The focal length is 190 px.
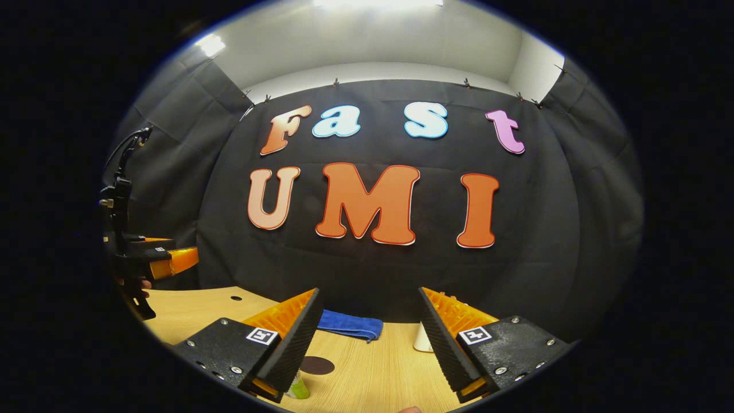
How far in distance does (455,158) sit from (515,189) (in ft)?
0.916

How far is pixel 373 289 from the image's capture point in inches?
22.57

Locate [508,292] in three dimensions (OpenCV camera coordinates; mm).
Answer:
(518, 341, 471)

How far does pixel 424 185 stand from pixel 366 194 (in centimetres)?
20.1

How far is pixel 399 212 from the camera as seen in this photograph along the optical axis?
59.4 centimetres

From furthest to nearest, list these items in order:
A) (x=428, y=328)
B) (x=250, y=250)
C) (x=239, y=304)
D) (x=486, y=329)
(x=250, y=250) → (x=239, y=304) → (x=428, y=328) → (x=486, y=329)

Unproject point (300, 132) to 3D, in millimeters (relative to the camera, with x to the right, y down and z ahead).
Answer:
(-327, -437, 783)

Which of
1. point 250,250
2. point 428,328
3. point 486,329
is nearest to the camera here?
point 486,329

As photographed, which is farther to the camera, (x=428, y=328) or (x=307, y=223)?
(x=307, y=223)

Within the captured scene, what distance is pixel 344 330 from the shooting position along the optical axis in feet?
1.543

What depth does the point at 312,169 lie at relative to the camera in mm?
690

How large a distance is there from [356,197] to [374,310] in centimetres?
45.7

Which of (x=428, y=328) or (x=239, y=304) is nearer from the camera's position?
(x=428, y=328)

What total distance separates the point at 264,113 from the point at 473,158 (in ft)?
4.103

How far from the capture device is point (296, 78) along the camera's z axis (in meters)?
1.070

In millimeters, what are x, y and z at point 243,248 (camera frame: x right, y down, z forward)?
(-548, 185, 665)

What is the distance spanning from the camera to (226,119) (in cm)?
86.5

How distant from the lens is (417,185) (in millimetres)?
608

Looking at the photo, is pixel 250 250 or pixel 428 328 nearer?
pixel 428 328

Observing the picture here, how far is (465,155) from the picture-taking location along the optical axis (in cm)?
61.0

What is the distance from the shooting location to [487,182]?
56.3cm

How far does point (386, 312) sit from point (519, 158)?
88.4 cm

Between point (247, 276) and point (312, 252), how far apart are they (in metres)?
0.374
